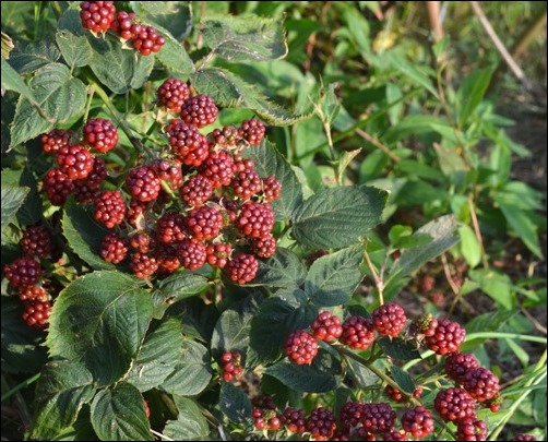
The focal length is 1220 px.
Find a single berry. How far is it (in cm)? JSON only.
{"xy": [454, 404], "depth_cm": 55.0}
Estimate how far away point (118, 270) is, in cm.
59.3
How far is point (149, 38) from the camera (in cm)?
58.6
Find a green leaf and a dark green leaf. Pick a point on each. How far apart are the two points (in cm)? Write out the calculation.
Green leaf: pixel (241, 96), depth: about 61.0 cm
Dark green leaf: pixel (100, 323), depth: about 57.5 cm
Gap in the image plane: about 12.8 cm
Depth gap = 61.0 - 57.5 = 3.5 cm
Distance = sqrt(gap in the image plane^2 + depth gap^2) = sqrt(12.8^2 + 3.5^2) = 13.3 cm
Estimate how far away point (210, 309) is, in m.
0.644
